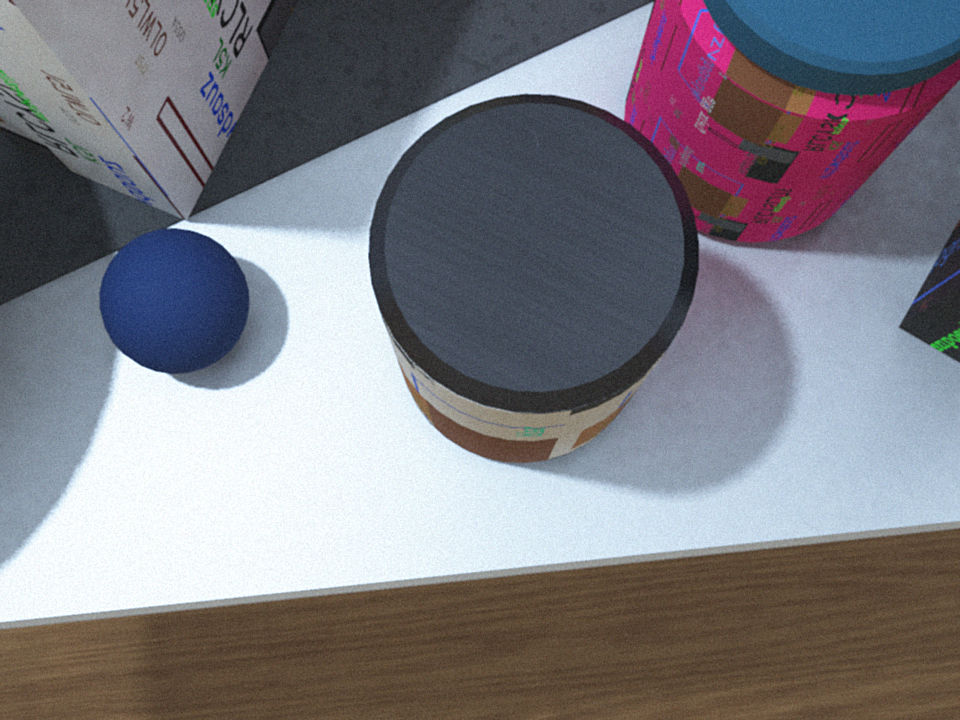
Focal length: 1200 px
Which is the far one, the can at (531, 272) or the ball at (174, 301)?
the ball

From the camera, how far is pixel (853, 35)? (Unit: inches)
roughly 10 inches

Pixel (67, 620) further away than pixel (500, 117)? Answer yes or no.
yes

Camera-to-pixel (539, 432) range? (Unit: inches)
roughly 12 inches

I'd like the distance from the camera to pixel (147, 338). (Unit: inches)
roughly 13 inches

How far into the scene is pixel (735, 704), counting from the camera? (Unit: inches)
roughly 41 inches

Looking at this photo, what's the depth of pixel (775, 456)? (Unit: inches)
roughly 14 inches

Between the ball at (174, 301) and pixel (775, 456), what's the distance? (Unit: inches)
roughly 7 inches

